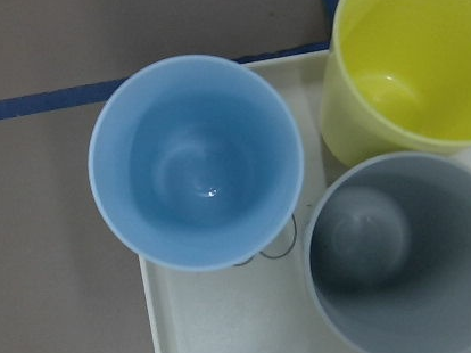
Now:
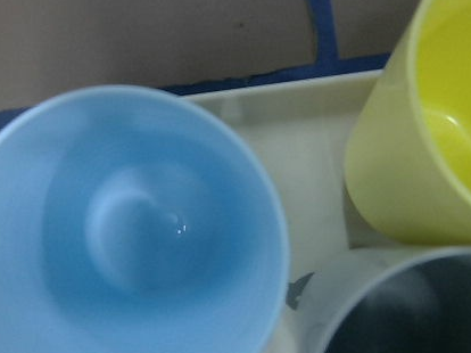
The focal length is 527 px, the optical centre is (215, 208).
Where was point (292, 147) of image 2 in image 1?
[313, 103]
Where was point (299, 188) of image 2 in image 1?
[319, 133]
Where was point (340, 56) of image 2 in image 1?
hidden
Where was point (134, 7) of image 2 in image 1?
[192, 3]
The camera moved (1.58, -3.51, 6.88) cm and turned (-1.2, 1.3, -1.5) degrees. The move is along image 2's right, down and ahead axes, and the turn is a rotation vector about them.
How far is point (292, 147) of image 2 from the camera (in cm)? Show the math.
In image 1: (313, 103)
Lens distortion: small
With the camera's turn undone = (313, 103) rotated by (1.2, -1.3, 1.5) degrees = (304, 94)
Shift in y = 94 - 147 = -53 px
Pixels from centre = 94 - 208 = -114 px
Depth = (focal length * move down - pixels from centre * move ahead) / shift = (527 * (-3.51) - (-114) * 6.88) / (-53) = (-1849.77 - (-784.32)) / (-53) = -1065.45 / (-53) = 20.1 cm
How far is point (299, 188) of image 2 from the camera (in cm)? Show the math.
In image 1: (319, 133)
Lens distortion: small
With the camera's turn undone = (319, 133) rotated by (1.2, -1.3, 1.5) degrees = (309, 125)
Shift in y = 125 - 188 = -63 px
Pixels from centre = 125 - 208 = -83 px
Depth = (focal length * move down - pixels from centre * move ahead) / shift = (527 * (-3.51) - (-83) * 6.88) / (-63) = (-1849.77 - (-571.04)) / (-63) = -1278.73 / (-63) = 20.3 cm
